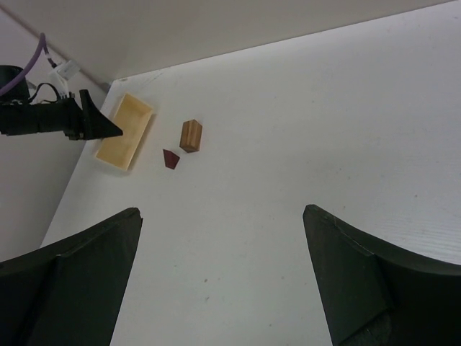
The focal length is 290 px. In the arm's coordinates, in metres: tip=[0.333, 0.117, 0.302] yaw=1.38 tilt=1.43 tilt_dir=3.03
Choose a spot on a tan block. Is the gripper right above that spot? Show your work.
Tan block: pixel (191, 136)
Going straight down, the gripper lands at: (334, 287)
Error right in the picture ≈ -0.214 m
Error up in the picture ≈ 0.293 m
Picture right, in the arm's axes = (cos(yaw), sin(yaw)) = (cos(1.38), sin(1.38)) = (0.190, 0.982)
Picture up, in the arm's axes = (-sin(yaw), cos(yaw)) = (-0.982, 0.190)
Move = error right · picture right + error up · picture up = -0.214 · (0.190, 0.982) + 0.293 · (-0.982, 0.190) = (-0.328, -0.154) m
Target = tip + move = (0.333, 0.117) + (-0.328, -0.154) = (0.005, -0.037) m
Distance to move = √((-0.328)² + (-0.154)²) = 0.362 m
Lined up (within 0.02 m)? 0.362 ≥ 0.02, so no
